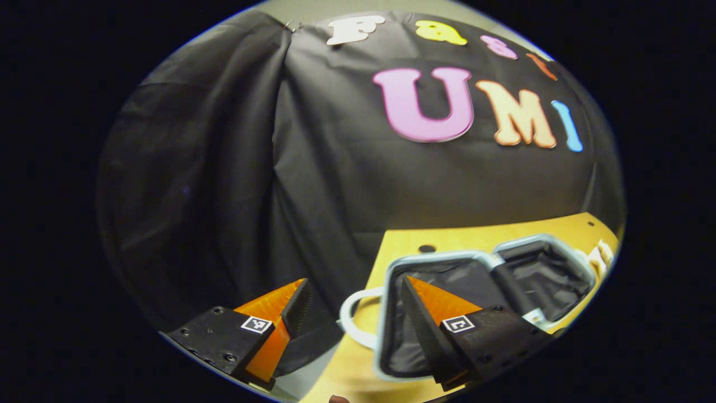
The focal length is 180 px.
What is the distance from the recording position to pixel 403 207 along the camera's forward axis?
583 mm

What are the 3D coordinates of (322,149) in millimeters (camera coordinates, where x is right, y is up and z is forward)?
(-119, 210, 562)

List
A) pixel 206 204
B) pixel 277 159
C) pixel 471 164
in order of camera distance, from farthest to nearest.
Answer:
1. pixel 277 159
2. pixel 471 164
3. pixel 206 204

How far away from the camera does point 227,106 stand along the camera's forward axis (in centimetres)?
38.0

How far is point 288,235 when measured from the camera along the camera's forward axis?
2.100 ft

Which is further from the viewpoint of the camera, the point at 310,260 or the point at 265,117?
the point at 310,260

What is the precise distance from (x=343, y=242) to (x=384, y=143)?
1.405 ft

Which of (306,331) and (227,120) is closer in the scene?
(227,120)

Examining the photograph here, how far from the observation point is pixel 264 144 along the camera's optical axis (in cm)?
52.5

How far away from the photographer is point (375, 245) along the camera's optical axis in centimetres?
65.9

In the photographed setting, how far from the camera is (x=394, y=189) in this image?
0.566 metres

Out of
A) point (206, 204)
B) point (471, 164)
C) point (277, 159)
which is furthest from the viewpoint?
point (277, 159)

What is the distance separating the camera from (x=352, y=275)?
71.1 cm

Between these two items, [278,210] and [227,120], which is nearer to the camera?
[227,120]

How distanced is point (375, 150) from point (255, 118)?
43.4 centimetres

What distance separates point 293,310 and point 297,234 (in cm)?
61.7

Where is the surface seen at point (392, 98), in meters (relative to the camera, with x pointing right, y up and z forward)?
(0.105, 0.371, 0.453)

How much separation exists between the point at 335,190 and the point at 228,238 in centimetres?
40.7

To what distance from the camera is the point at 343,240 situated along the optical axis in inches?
26.20

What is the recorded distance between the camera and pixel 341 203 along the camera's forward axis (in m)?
0.625

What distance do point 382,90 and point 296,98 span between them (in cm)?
30.4

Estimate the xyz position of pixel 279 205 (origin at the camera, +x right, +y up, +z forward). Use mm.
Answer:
(-291, -2, 617)

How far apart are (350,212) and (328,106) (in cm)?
42.5
